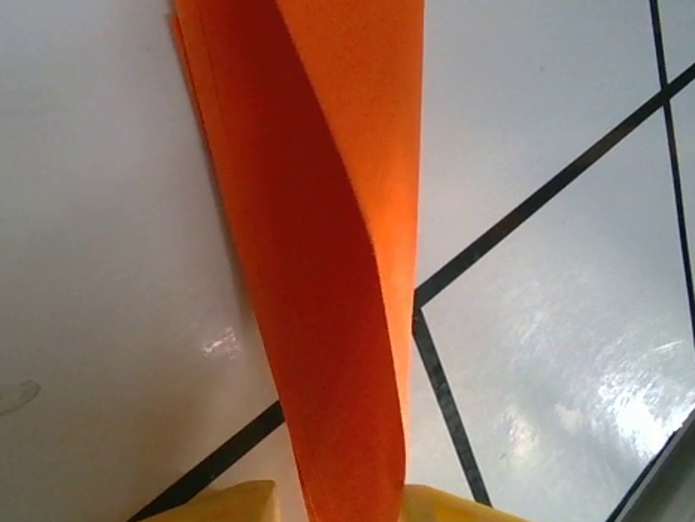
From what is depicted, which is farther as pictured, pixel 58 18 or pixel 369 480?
pixel 369 480

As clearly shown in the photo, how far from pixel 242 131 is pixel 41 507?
5.4 centimetres

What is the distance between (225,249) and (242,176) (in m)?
0.012

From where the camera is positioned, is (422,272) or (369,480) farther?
(422,272)

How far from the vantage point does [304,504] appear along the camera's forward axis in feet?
0.303

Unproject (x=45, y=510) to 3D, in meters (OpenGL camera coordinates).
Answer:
(-0.038, -0.032, -0.071)

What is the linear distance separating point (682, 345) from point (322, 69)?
0.159 m

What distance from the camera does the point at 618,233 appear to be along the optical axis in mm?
151

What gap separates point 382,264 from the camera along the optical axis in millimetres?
80

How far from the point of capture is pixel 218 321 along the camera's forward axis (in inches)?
3.31

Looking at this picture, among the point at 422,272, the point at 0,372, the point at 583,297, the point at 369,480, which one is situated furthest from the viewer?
the point at 583,297

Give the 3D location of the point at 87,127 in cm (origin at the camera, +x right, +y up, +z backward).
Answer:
(-3.1, 1.6, -7.1)

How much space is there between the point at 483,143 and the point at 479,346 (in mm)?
40

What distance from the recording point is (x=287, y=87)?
2.90 inches

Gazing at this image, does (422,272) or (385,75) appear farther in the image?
(422,272)

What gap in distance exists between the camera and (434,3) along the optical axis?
105mm

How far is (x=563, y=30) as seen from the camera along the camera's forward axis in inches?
5.05

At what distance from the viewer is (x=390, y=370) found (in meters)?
0.085

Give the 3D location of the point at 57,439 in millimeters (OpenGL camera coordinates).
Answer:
(-37, -22, -71)

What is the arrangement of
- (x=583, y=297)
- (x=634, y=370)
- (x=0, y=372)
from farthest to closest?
(x=634, y=370), (x=583, y=297), (x=0, y=372)

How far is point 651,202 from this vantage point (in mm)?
160

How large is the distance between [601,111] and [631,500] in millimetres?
113

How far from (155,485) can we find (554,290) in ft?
0.315
